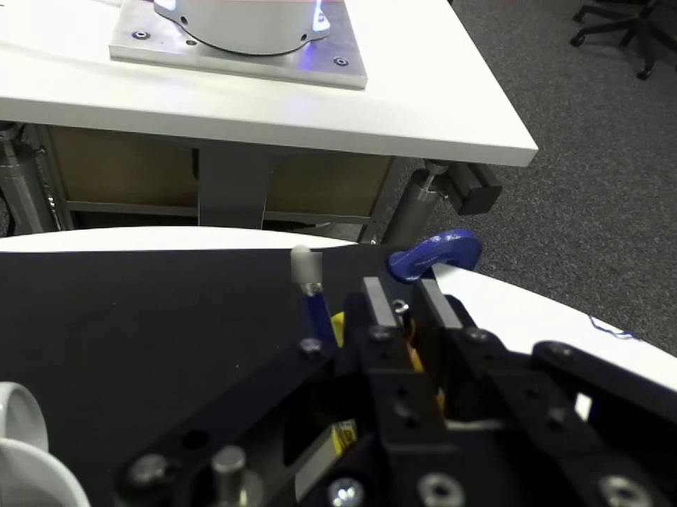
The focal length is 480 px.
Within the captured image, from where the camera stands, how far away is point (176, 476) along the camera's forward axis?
0.079 m

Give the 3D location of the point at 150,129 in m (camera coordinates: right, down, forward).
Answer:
(-0.168, -0.110, 0.420)

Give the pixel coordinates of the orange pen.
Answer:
(415, 359)

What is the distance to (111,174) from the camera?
0.673 metres

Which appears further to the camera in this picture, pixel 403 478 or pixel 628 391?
pixel 628 391

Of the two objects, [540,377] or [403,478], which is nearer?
[403,478]

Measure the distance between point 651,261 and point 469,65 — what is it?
139.3 cm

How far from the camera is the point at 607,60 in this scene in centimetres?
265.1

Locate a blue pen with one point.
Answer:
(321, 317)

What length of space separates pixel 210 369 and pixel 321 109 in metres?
0.279

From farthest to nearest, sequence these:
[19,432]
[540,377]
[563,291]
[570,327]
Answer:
[563,291] > [570,327] > [19,432] > [540,377]

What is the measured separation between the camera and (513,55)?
2.441m

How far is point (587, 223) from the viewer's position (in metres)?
1.709

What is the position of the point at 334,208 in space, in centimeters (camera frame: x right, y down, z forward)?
(-0.8, -7.4, 79.8)

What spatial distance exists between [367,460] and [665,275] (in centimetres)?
185.8

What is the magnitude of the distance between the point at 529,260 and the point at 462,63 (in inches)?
41.84

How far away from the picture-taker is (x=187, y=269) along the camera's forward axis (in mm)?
341

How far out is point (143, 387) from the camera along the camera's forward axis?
281 millimetres

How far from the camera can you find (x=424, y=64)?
57.1cm
